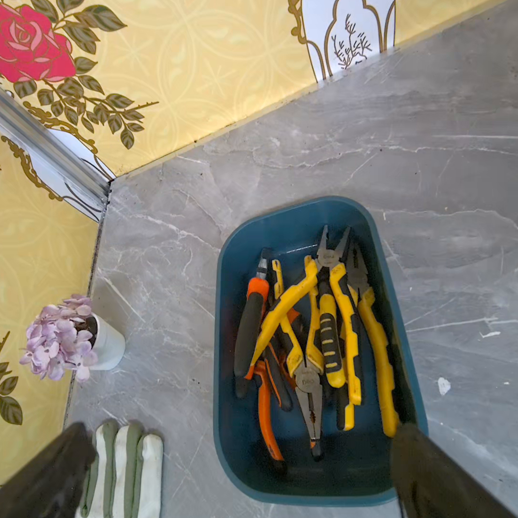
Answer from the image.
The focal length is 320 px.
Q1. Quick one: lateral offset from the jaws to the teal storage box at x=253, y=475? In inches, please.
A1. 0.6 inches right.

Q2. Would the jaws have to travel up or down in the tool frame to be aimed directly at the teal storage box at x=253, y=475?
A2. Down.

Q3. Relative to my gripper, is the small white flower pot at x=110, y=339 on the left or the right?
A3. Left.

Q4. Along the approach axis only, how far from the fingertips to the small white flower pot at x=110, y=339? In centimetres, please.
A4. Approximately 26.8 centimetres.

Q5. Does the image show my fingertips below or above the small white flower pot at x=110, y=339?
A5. Below.

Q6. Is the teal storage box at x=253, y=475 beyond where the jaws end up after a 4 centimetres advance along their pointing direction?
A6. Yes.

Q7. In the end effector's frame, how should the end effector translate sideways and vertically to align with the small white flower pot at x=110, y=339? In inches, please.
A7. 6.5 inches left, 7.4 inches down.

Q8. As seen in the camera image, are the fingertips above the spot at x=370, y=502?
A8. Yes.

